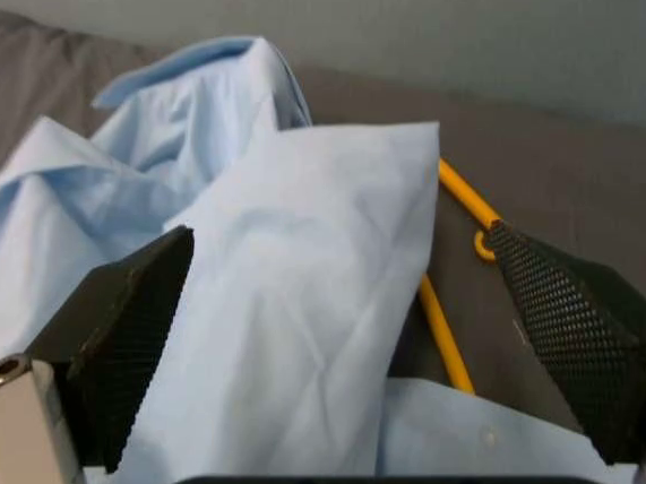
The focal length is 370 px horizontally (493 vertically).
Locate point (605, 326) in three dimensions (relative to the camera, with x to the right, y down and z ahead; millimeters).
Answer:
(60, 13, 79)

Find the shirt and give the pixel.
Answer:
[234, 273]

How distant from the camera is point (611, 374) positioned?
0.258 feet

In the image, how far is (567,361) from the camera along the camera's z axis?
0.297ft

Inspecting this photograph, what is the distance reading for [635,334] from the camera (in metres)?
0.07

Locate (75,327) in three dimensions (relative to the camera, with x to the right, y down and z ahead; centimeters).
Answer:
(-5.3, 1.4, 7.6)

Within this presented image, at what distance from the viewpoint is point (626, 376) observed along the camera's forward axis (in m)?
0.07

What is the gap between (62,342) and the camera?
0.07 meters

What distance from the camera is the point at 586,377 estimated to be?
85 millimetres

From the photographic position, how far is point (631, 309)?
0.08 metres

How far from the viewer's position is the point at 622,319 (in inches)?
3.07

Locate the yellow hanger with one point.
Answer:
(470, 197)
